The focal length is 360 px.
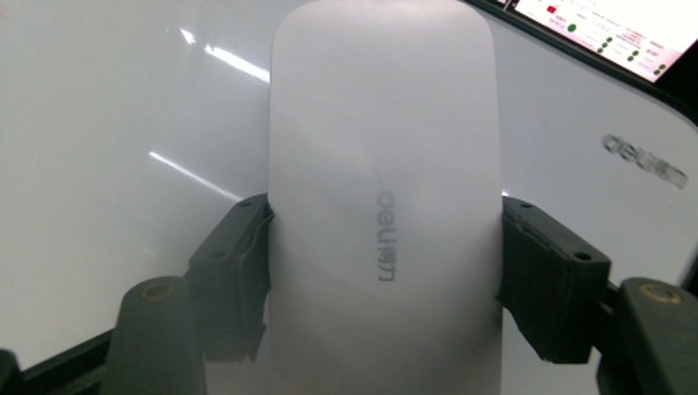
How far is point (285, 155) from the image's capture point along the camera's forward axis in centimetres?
9.1

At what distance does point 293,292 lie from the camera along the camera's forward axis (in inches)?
3.55

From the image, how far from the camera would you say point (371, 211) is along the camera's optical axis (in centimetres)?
8.9

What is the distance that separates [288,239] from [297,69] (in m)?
0.044

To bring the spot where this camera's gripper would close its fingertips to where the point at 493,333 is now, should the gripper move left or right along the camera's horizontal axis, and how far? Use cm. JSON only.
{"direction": "right", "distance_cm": 2.8}

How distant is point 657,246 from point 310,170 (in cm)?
12.2

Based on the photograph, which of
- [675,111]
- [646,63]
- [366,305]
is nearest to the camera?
[366,305]

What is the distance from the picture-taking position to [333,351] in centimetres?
8.9

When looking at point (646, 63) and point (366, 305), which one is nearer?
point (366, 305)

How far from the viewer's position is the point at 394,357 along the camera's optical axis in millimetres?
89

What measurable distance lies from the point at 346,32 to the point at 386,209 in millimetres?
48

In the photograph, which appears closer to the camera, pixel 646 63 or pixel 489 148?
pixel 489 148

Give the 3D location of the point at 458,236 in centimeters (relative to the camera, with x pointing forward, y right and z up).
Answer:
(8.9, 2.7, -1.0)

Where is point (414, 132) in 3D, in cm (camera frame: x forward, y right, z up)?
(9.0, 1.7, 1.6)

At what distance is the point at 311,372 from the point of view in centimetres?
9.0

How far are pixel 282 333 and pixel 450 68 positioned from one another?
0.263 feet

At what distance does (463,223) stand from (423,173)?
16 mm

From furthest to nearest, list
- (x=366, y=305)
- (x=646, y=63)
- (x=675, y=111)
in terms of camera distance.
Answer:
(x=646, y=63), (x=675, y=111), (x=366, y=305)

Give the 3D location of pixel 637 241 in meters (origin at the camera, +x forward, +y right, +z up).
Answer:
(0.124, 0.101, -0.015)

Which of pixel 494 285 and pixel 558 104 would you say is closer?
pixel 494 285

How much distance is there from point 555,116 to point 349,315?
0.099 meters

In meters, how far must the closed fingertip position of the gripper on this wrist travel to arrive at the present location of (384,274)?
0.027

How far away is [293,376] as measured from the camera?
0.090 meters

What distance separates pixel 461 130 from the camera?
0.090 m

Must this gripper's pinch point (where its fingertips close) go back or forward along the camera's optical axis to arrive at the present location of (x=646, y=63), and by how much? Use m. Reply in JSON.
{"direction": "forward", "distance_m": 1.162}

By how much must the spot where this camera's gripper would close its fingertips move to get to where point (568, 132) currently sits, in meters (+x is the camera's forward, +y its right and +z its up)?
(0.012, 0.068, 0.029)

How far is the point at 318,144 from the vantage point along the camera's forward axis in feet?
0.297
